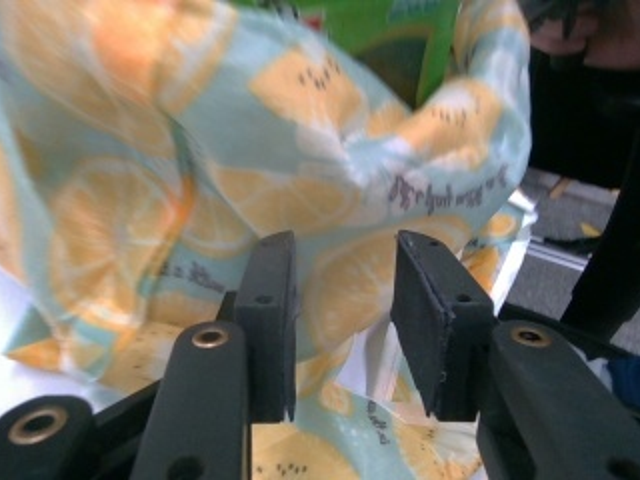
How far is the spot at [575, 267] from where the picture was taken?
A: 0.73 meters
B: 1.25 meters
B
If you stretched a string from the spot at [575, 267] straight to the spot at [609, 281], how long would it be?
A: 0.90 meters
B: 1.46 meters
A
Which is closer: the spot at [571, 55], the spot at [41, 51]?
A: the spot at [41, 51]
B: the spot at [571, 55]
A
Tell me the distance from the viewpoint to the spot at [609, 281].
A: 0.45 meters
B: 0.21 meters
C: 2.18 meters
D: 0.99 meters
A
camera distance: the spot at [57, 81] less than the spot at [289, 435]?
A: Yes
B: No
A
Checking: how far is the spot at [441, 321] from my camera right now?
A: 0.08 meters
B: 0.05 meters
A
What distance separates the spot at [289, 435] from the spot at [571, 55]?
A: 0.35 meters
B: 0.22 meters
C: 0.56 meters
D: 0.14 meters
A
